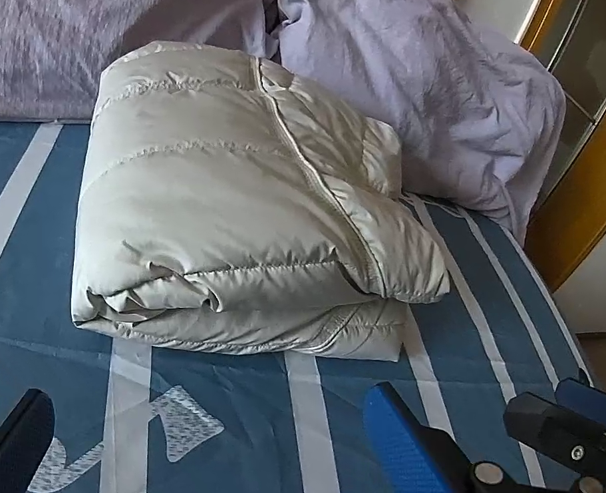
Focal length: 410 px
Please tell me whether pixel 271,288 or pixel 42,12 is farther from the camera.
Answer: Pixel 42,12.
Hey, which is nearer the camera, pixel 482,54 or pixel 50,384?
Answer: Pixel 50,384.
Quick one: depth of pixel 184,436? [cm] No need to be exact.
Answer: About 23 cm.
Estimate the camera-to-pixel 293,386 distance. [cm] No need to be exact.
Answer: About 29 cm.
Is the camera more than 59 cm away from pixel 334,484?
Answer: Nope.
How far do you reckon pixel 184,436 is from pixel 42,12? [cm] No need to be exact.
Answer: About 45 cm.
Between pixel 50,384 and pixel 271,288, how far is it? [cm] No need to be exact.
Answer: About 15 cm.
